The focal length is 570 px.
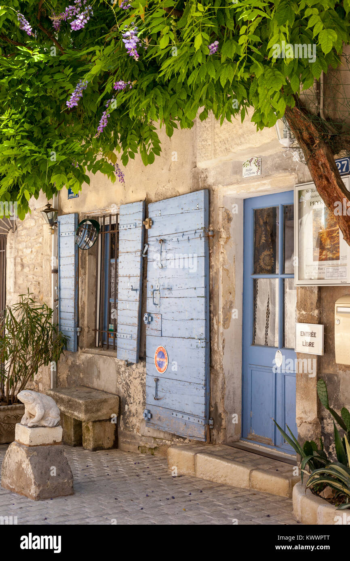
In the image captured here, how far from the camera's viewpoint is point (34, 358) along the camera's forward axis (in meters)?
7.45

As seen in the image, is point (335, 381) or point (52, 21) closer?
point (335, 381)

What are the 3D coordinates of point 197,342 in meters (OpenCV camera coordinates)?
(0.21, 0.60, 5.51)

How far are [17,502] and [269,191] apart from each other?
3.40 m

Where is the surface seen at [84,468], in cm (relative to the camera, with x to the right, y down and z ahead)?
(-91, 189, 570)

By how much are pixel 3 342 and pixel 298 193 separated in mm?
4397

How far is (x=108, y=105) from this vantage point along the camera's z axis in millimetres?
4480

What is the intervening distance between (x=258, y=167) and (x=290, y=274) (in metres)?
0.99

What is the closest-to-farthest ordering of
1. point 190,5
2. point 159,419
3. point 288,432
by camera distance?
1. point 190,5
2. point 288,432
3. point 159,419

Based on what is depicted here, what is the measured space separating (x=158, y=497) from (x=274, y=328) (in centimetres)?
177

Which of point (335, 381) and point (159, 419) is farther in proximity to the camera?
point (159, 419)

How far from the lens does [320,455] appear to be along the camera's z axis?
12.7 feet

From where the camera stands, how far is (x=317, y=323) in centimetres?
431

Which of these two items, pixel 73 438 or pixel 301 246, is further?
pixel 73 438

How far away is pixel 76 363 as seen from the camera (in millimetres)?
7547

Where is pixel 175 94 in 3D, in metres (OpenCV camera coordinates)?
(0.00, -1.20, 3.67)

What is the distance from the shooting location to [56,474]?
185 inches

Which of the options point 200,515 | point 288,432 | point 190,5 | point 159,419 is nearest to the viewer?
point 190,5

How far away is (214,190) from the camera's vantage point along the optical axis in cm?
547

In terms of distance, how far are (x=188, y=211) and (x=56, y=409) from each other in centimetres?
226

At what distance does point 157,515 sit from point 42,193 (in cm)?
561

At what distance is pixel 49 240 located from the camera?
8258 millimetres

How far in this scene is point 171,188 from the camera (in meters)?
6.01
